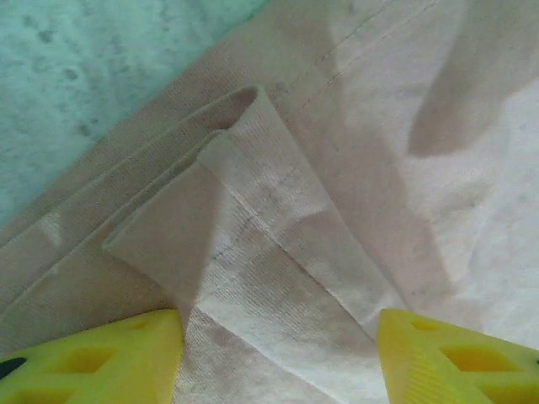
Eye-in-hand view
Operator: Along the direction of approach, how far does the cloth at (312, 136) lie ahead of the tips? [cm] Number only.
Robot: 2.3
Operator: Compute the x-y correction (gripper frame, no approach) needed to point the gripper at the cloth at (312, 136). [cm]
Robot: right by 0.9, up by 4.8
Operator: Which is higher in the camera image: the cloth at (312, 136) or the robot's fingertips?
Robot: the cloth at (312, 136)
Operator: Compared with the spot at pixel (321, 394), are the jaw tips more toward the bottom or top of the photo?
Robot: top
